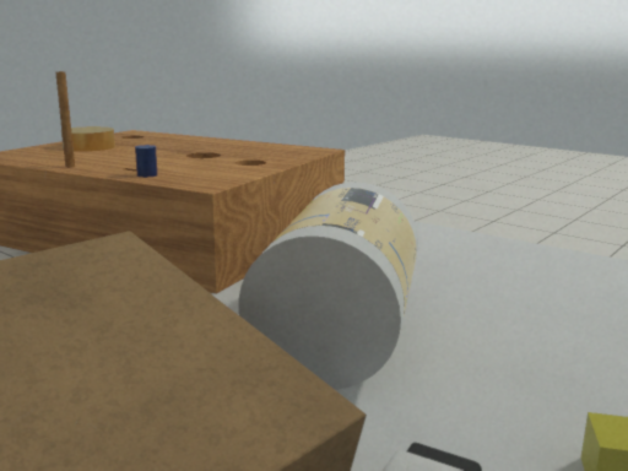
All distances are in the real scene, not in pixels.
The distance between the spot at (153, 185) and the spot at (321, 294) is 0.16 metres.
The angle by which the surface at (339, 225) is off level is 8 deg.
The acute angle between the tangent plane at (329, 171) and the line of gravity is 0 deg.
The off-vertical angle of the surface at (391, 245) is 40 deg.
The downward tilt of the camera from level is 17 deg.
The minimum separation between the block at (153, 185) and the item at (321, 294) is 0.04 metres.
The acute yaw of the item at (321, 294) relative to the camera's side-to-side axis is 77 deg.
